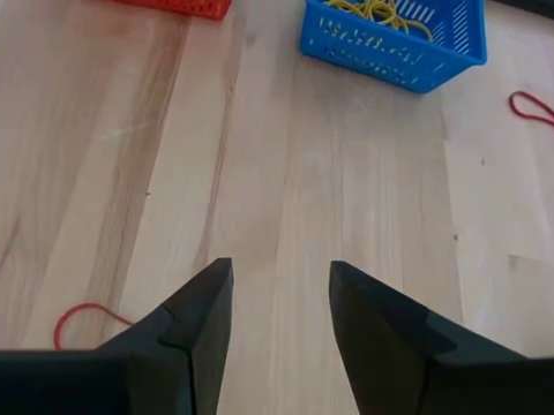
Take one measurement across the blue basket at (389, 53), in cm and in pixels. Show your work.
True size ~ 14.6 cm
Edges: (300, 46), (485, 46)
Size in the image = 485 - 300 = 185 px
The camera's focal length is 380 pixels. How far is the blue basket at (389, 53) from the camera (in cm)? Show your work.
Depth = focal length * true size / size in the image = 380 * 14.6 / 185 = 30.0 cm
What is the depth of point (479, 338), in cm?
6.4
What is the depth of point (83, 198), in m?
0.243
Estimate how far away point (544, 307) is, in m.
0.284
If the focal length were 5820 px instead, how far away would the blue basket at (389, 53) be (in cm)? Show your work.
Depth = focal length * true size / size in the image = 5820 * 14.6 / 185 = 459.3 cm
